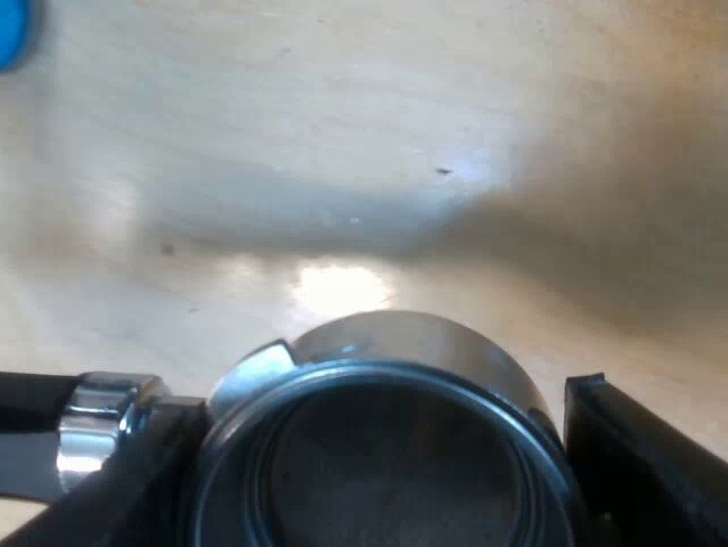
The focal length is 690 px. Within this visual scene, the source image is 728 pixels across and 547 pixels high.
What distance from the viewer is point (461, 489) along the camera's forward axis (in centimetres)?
12.4

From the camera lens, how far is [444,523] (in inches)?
4.93

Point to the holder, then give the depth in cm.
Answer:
[386,342], 10.4 cm

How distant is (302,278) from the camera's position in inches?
9.27

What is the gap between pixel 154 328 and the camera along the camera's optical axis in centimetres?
25.7

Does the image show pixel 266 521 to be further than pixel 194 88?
No

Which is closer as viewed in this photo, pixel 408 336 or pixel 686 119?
pixel 408 336

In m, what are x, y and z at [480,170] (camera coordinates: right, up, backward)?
(0.035, 0.031, -0.210)

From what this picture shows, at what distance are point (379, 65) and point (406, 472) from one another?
5.19 inches

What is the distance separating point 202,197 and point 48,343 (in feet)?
0.299

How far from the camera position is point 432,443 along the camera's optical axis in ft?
0.401

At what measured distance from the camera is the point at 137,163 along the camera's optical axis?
243 mm

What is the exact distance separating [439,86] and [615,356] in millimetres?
97

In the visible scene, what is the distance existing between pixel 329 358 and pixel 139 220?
0.170 metres

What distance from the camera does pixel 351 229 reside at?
22.6 cm

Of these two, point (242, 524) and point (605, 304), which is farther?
point (605, 304)

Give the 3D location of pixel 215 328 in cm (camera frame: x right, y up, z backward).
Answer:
(-5.3, -2.0, -25.0)

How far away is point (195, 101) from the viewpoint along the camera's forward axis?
231mm
